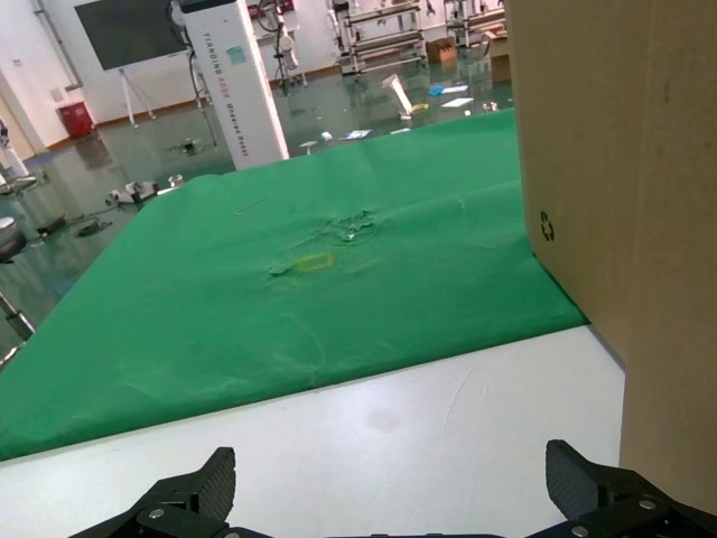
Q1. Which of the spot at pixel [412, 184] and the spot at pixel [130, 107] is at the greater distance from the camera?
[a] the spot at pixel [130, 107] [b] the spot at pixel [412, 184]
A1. [a]

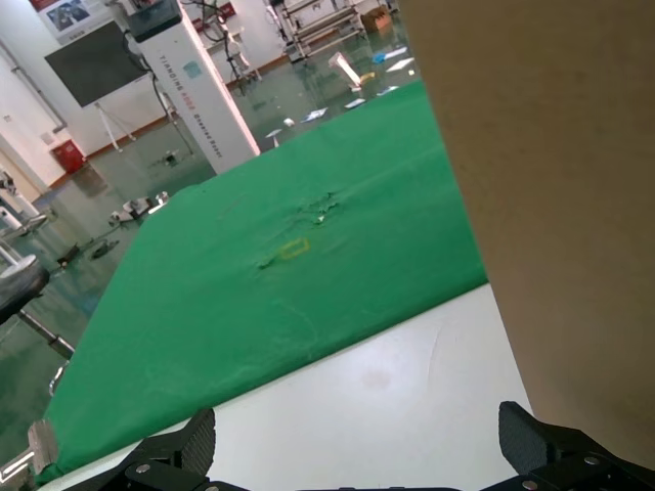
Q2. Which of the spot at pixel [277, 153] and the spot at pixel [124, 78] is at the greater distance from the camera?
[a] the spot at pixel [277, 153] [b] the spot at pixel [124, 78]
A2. [b]

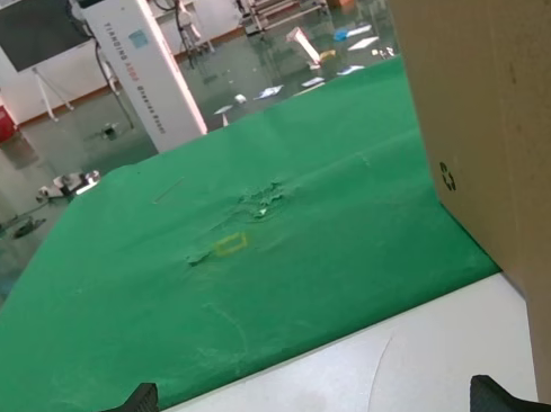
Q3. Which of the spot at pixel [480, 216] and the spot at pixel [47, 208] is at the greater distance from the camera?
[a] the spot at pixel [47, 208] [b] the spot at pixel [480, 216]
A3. [a]

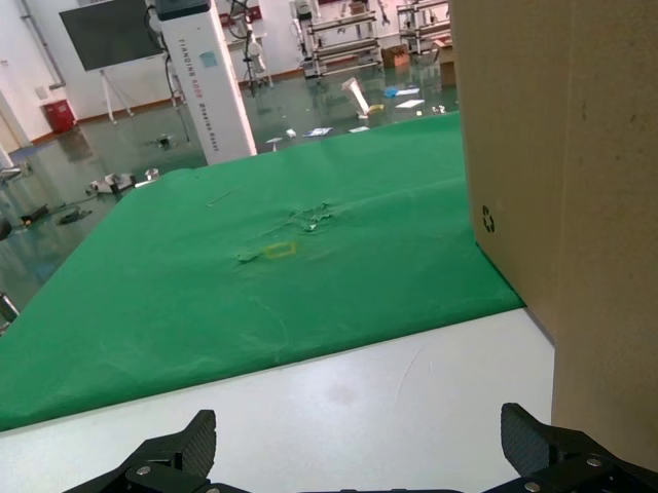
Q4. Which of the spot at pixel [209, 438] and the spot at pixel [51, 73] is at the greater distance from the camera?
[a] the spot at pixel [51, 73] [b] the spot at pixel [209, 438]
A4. [a]

